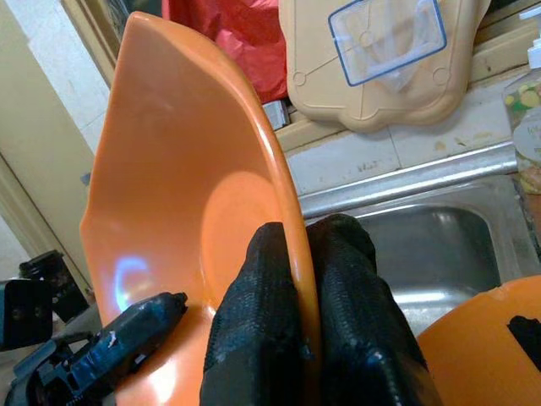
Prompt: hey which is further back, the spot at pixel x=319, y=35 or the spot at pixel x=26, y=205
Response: spot at pixel x=26, y=205

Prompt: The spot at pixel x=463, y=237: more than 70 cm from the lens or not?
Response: no

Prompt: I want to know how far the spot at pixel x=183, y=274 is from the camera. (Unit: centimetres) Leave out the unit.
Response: 21.7

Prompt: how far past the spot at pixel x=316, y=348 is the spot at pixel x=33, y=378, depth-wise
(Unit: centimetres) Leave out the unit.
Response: 13.6

